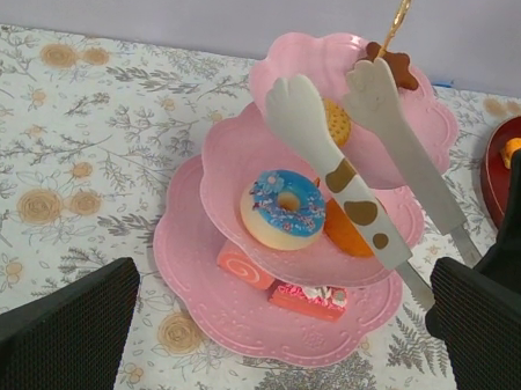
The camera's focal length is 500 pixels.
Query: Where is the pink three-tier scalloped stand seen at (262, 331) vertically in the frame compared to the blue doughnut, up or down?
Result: down
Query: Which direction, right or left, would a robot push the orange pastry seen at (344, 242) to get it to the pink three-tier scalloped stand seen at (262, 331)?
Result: left
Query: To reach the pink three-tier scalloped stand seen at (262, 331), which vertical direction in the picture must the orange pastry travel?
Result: down
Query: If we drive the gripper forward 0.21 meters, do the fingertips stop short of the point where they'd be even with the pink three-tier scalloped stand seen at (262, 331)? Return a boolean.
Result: false
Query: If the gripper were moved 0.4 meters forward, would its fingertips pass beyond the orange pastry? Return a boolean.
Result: true
